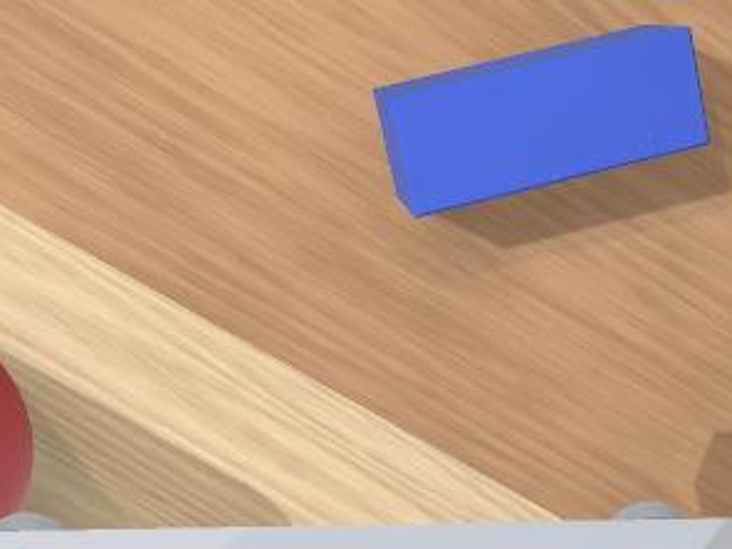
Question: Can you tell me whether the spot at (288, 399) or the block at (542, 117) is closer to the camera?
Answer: The block at (542, 117)

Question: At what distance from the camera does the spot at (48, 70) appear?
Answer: 0.276 metres

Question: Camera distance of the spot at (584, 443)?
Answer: 0.323 metres

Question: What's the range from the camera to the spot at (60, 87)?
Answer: 0.277 metres

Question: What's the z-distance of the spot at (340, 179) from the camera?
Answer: 0.293 metres

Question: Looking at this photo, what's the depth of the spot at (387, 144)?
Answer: 0.286 metres

